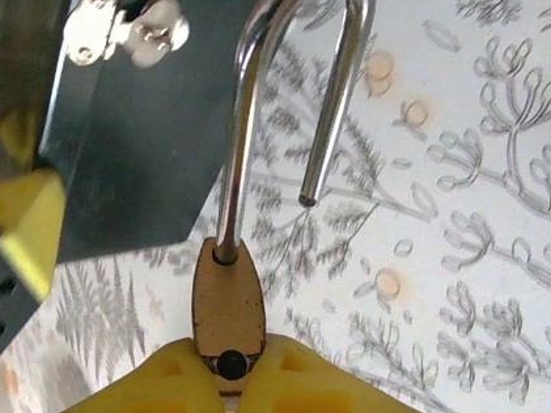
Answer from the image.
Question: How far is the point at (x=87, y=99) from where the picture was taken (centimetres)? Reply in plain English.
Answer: The distance from the camera to the point at (x=87, y=99) is 15.5 centimeters.

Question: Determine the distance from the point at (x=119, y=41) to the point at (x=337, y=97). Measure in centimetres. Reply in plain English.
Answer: The distance separating the point at (x=119, y=41) and the point at (x=337, y=97) is roughly 7.1 centimeters.

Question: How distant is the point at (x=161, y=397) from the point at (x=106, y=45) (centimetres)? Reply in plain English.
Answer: The point at (x=106, y=45) and the point at (x=161, y=397) are 11.0 centimeters apart.

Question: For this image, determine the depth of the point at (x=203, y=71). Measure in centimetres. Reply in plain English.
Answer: The point at (x=203, y=71) sits 17.5 centimeters from the camera.

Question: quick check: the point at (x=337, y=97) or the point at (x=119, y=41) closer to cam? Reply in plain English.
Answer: Of the point at (x=337, y=97) and the point at (x=119, y=41), the camera is closer to the point at (x=337, y=97).

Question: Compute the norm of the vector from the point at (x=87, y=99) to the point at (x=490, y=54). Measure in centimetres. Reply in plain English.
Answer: As the crow flies, the point at (x=87, y=99) to the point at (x=490, y=54) is 11.7 centimeters.

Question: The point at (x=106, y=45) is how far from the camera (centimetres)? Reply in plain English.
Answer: From the lens, the point at (x=106, y=45) is about 14.5 centimeters away.

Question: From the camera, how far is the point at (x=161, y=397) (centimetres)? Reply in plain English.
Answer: From the viewpoint of this photo, the point at (x=161, y=397) is 7.1 centimeters away.

